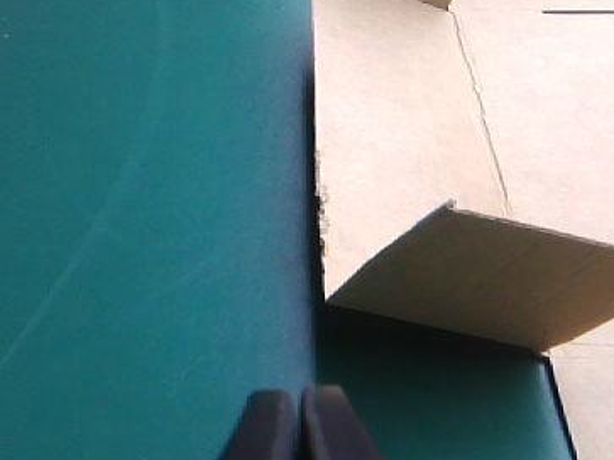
Is it point (58, 283) or point (411, 156) that's closer to the camera? Answer: point (58, 283)
What's the 3D distance point (22, 61) to point (58, 283) (cm)? Number only. Answer: 17.6
For this image, determine the depth of point (24, 144). (in cm) Number only. Answer: 41.5
what is distance between point (24, 144) and point (105, 176)
(in cm) Number only. Answer: 5.0
Find the distance between point (105, 176) and the camera. (in cm) Number only. Answer: 39.9
